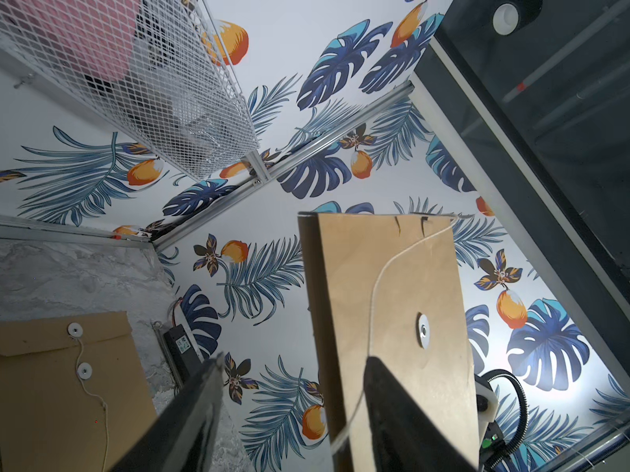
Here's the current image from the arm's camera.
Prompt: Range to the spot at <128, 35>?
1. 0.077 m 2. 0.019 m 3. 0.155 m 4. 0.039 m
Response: 3. 0.155 m

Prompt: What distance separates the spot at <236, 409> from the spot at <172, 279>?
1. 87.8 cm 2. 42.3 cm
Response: 2. 42.3 cm

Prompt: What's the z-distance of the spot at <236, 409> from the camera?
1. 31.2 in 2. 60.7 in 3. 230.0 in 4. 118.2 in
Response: 1. 31.2 in

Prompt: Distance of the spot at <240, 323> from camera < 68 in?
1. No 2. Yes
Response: 2. Yes

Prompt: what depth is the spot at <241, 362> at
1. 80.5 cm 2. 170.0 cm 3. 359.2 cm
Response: 1. 80.5 cm

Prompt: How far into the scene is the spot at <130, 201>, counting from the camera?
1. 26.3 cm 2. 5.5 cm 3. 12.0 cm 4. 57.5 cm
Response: 4. 57.5 cm

